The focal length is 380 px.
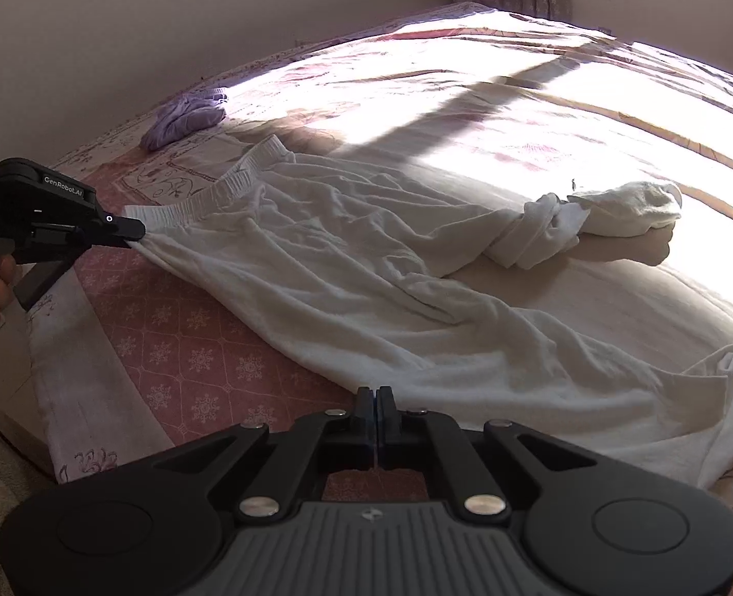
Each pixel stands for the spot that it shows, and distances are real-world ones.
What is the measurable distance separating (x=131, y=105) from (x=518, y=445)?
1.595 m

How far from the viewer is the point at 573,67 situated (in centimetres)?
57.0

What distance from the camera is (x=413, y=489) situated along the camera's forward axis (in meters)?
0.155

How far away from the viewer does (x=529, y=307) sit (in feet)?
0.714

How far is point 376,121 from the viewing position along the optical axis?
17.06 inches

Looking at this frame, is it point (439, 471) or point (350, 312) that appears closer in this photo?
point (439, 471)

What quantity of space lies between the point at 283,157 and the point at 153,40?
125.8cm

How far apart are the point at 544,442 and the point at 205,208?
32.9 centimetres

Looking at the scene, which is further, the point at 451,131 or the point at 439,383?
the point at 451,131

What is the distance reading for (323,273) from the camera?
254 millimetres

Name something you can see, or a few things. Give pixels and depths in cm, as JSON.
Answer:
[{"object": "bed", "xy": [171, 334], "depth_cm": 24.2}, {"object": "twisted knot", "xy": [557, 231], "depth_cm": 22.0}, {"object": "trousers", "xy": [403, 287], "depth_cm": 23.1}]

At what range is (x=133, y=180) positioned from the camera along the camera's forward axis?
451mm

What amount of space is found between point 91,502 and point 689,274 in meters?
0.341

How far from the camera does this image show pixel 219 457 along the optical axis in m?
0.071

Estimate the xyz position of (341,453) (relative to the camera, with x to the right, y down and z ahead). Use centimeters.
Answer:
(-0.6, 3.8, 8.8)

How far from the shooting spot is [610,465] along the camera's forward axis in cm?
5.9

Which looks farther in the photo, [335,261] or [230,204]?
[230,204]

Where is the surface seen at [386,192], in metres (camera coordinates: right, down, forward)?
(0.015, -0.084, 0.299)
